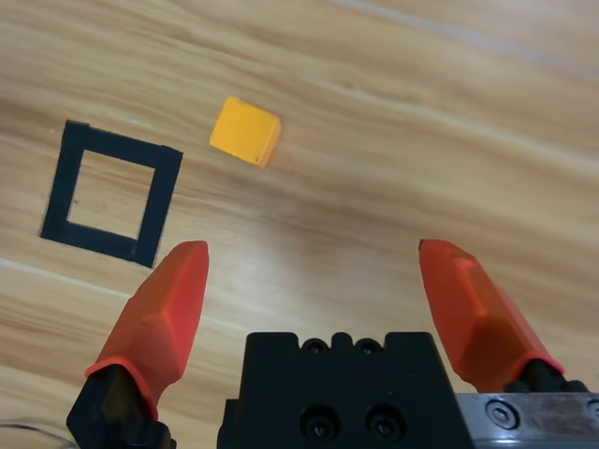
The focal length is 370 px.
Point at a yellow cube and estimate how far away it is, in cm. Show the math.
Position in the image: (246, 131)
Edge pixels: (236, 156), (257, 108)
Apparent span = √((257 - 236)² + (156 - 108)²) = 52 px
Actual span ≈ 3.8 cm
Depth = focal length · actual span / apparent span = 370 · 3.8 / 52 = 27.0 cm
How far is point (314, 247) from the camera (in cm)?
31.0
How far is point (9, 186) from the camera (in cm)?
30.9
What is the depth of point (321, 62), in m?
0.300
